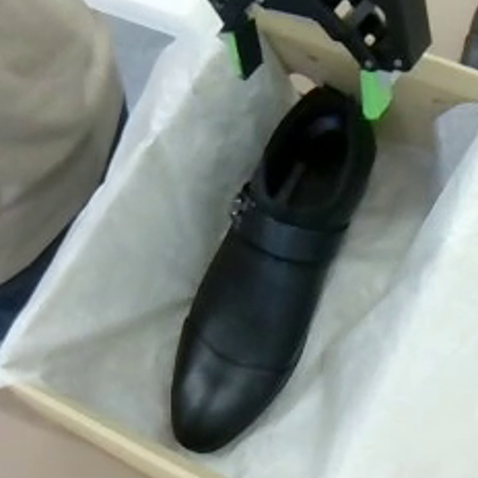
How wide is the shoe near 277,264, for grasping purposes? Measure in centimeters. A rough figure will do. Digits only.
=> 8
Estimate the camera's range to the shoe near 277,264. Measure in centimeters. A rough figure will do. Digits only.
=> 49
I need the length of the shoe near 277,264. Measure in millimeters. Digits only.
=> 268
